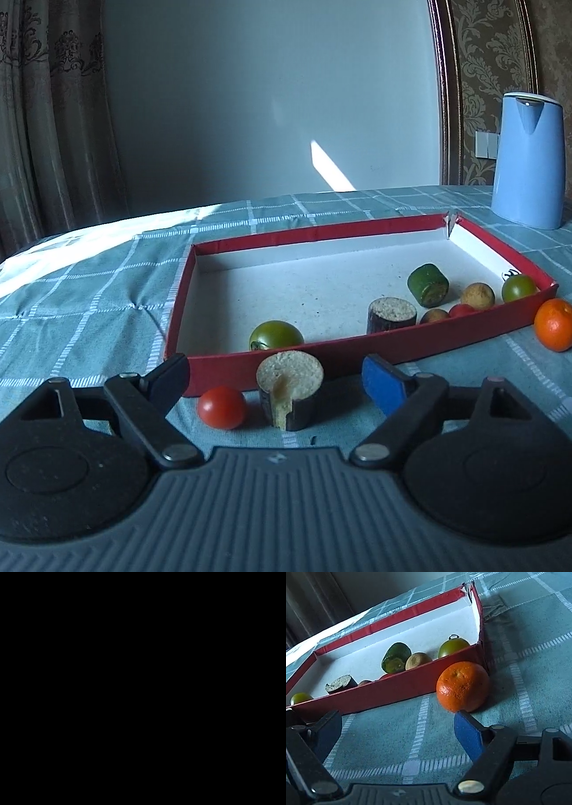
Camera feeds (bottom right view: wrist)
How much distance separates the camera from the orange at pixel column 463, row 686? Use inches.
Close to 7.2 inches.
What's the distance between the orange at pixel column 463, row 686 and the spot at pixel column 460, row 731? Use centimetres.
About 5.7 centimetres, straight-line.
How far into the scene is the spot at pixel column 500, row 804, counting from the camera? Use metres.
It's roughly 0.055 metres from the lens.
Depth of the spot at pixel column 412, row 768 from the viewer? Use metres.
I'd estimate 0.174 metres.
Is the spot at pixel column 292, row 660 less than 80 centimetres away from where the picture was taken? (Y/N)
Y
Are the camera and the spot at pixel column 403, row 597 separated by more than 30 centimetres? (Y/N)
Y
